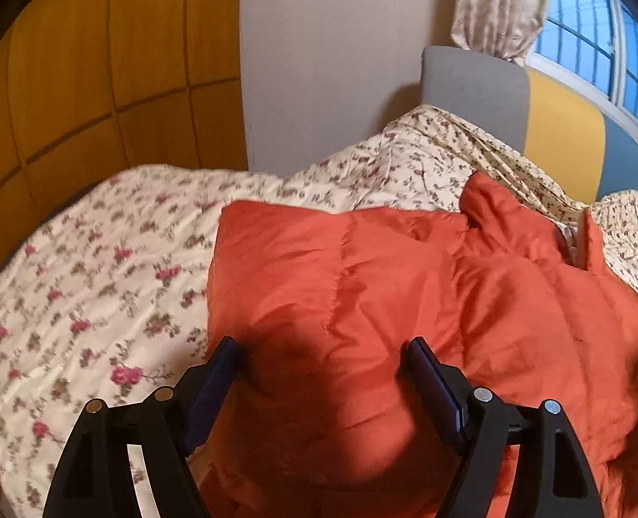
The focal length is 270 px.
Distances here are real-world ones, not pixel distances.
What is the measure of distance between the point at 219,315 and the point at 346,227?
0.082m

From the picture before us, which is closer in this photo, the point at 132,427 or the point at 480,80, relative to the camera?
the point at 132,427

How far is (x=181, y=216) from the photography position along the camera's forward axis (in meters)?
0.262

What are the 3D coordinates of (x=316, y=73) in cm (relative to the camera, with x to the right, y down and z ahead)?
(-1.7, -89.0, 105.3)

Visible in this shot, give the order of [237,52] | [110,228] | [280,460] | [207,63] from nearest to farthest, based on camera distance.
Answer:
[280,460] → [110,228] → [207,63] → [237,52]

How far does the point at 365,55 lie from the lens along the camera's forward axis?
0.923 metres

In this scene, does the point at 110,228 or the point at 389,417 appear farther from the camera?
the point at 110,228

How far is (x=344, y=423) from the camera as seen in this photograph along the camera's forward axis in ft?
0.269

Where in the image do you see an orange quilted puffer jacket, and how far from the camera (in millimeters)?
(410, 295), 127 millimeters

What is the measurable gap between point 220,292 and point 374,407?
8.6 centimetres

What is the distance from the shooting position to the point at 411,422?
0.083m

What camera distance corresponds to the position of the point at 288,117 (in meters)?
1.242

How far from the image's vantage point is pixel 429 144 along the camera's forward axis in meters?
0.607

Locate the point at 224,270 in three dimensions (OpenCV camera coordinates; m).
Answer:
(-0.047, 0.005, 0.128)

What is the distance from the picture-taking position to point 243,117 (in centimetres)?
131.6

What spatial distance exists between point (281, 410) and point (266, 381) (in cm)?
1.3

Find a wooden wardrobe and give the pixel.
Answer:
(86,84)

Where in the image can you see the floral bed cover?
[86,278]

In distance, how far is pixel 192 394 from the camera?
6.9 centimetres

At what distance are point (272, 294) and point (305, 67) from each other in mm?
1330
